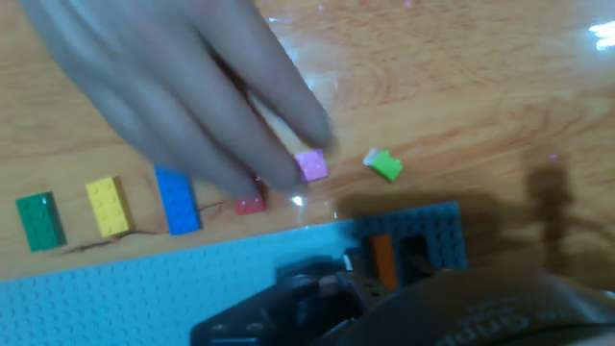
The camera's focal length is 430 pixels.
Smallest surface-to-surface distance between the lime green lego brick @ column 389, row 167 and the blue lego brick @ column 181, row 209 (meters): 0.103
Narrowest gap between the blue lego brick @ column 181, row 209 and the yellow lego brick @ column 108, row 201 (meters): 0.020
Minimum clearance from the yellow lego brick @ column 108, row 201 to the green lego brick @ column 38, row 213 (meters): 0.023
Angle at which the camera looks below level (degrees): 86
